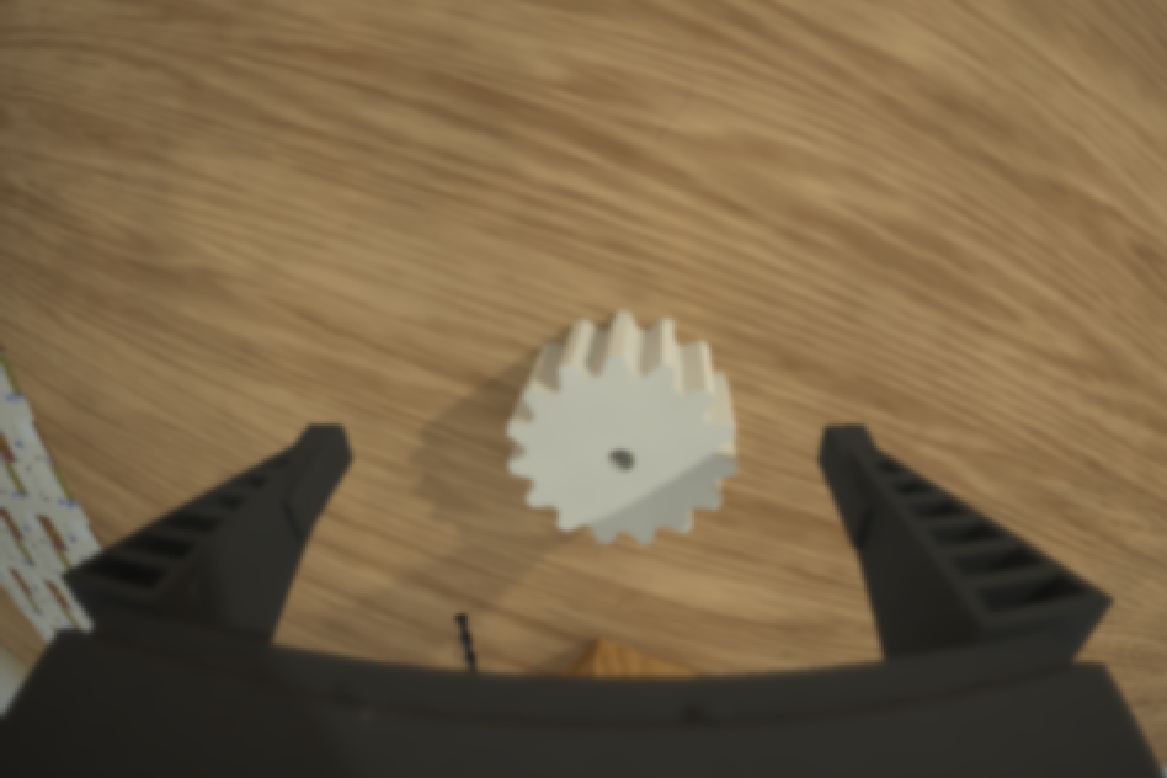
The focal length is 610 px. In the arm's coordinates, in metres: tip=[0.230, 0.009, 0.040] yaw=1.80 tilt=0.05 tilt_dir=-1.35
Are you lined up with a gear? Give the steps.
Gear: pixel (624, 419)
Spot straight below the gripper: (586, 406)
Gap right in the picture: about 0.008 m
Gap up in the picture: about -0.003 m
Picture right, in the arm's axes = (cos(yaw), sin(yaw)) = (cos(1.80), sin(1.80)) = (-0.227, 0.974)
Picture up, in the arm's axes = (-sin(yaw), cos(yaw)) = (-0.974, -0.227)
Move = gap right * picture right + gap up * picture up = 0.008 * (-0.227, 0.974) + (-0.003) * (-0.974, -0.227) = (0.001, 0.008) m
New position = tip + move = (0.230, 0.009) + (0.001, 0.008) = (0.231, 0.017) m
Distance to move = sqrt(0.001^2 + 0.008^2) = 0.008 m
Lined up (within 0.02 m)? 0.008 < 0.02, so yes
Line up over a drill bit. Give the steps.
Drill bit: pixel (466, 641)
Spot straight below the gripper: (586, 406)
Gap right in the picture: about -0.049 m
Gap up in the picture: about -0.109 m
Picture right, in the arm's axes = (cos(yaw), sin(yaw)) = (cos(1.80), sin(1.80)) = (-0.227, 0.974)
Picture up, in the arm's axes = (-sin(yaw), cos(yaw)) = (-0.974, -0.227)
Move = gap right * picture right + gap up * picture up = -0.049 * (-0.227, 0.974) + (-0.109) * (-0.974, -0.227) = (0.117, -0.023) m
New position = tip + move = (0.230, 0.009) + (0.117, -0.023) = (0.347, -0.014) m
Distance to move = sqrt(0.117^2 + (-0.023)^2) = 0.119 m
Lined up before the move (within 0.02 m)? 0.119 >= 0.02, so no
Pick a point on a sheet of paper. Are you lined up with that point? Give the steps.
Sheet of paper: pixel (38, 518)
Spot straight below the gripper: (586, 406)
Gap right in the picture: about -0.295 m
Gap up in the picture: about -0.097 m
Picture right, in the arm's axes = (cos(yaw), sin(yaw)) = (cos(1.80), sin(1.80)) = (-0.227, 0.974)
Picture up, in the arm's axes = (-sin(yaw), cos(yaw)) = (-0.974, -0.227)
Move = gap right * picture right + gap up * picture up = -0.295 * (-0.227, 0.974) + (-0.097) * (-0.974, -0.227) = (0.161, -0.265) m
New position = tip + move = (0.230, 0.009) + (0.161, -0.265) = (0.391, -0.256) m
Distance to move = sqrt(0.161^2 + (-0.265)^2) = 0.310 m
Lined up (within 0.02 m)? 0.310 >= 0.02, so no
